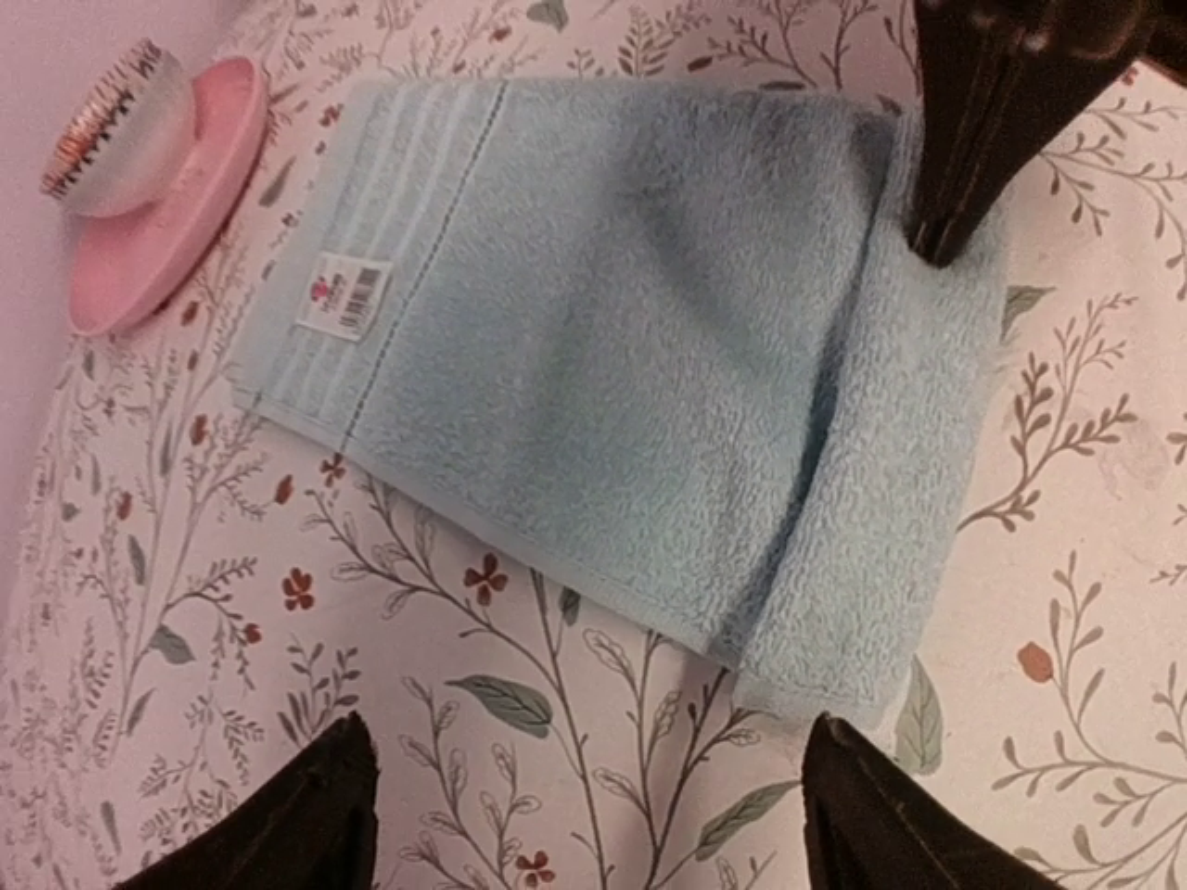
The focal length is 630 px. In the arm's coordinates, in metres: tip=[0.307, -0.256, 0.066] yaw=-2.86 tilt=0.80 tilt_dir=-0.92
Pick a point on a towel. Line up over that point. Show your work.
Towel: at (624, 323)
Where the gripper would land: (679, 705)
Error right in the image ≈ -0.010 m
Error up in the image ≈ 0.102 m
Image right, in the arm's axes = (cos(yaw), sin(yaw)) = (cos(-2.86), sin(-2.86)) = (-0.961, -0.278)
Image up, in the arm's axes = (-sin(yaw), cos(yaw)) = (0.278, -0.961)
Move = error right × image right + error up × image up = -0.010 × (-0.961, -0.278) + 0.102 × (0.278, -0.961) = (0.038, -0.095) m
Goal = tip + move = (0.307, -0.256) + (0.038, -0.095) = (0.345, -0.351) m
Length of the move = √(0.038² + (-0.095)²) = 0.102 m
Lined up to begin with (within 0.02 m)? 0.102 ≥ 0.02, so no
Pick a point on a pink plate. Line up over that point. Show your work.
Pink plate: at (134, 258)
Where the gripper would land: (679, 705)
Error right in the image ≈ -0.332 m
Error up in the image ≈ 0.225 m
Image right, in the arm's axes = (cos(yaw), sin(yaw)) = (cos(-2.86), sin(-2.86)) = (-0.961, -0.278)
Image up, in the arm's axes = (-sin(yaw), cos(yaw)) = (0.278, -0.961)
Move = error right × image right + error up × image up = -0.332 × (-0.961, -0.278) + 0.225 × (0.278, -0.961) = (0.382, -0.124) m
Goal = tip + move = (0.307, -0.256) + (0.382, -0.124) = (0.689, -0.380) m
Length of the move = √(0.382² + (-0.124)²) = 0.402 m
Lined up to begin with (within 0.02 m)? 0.402 ≥ 0.02, so no
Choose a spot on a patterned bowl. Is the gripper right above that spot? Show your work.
Patterned bowl: at (125, 143)
Where the gripper would land: (679, 705)
Error right in the image ≈ -0.279 m
Error up in the image ≈ 0.258 m
Image right, in the arm's axes = (cos(yaw), sin(yaw)) = (cos(-2.86), sin(-2.86)) = (-0.961, -0.278)
Image up, in the arm's axes = (-sin(yaw), cos(yaw)) = (0.278, -0.961)
Move = error right × image right + error up × image up = -0.279 × (-0.961, -0.278) + 0.258 × (0.278, -0.961) = (0.340, -0.170) m
Goal = tip + move = (0.307, -0.256) + (0.340, -0.170) = (0.647, -0.426) m
Length of the move = √(0.340² + (-0.170)²) = 0.380 m
Lined up (within 0.02 m)? 0.380 ≥ 0.02, so no
